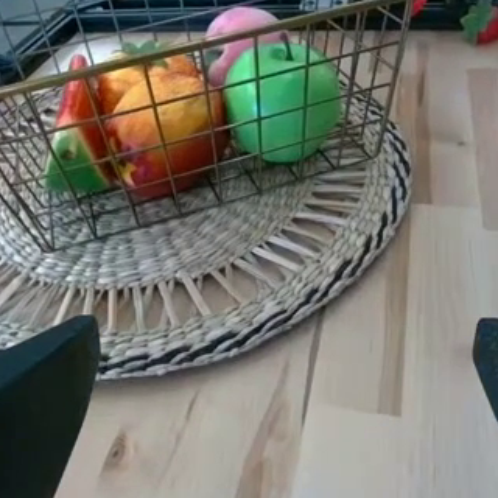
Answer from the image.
<question>What's the camera's distance to the green apple at pixel (273, 95)?
A. 13 inches
B. 20 inches</question>
<answer>A</answer>
<question>How wide is the green apple at pixel (273, 95), so I know how far to open the claw?
A. 1 inch
B. 5 inches
C. 2 inches
D. 3 inches</question>
<answer>D</answer>
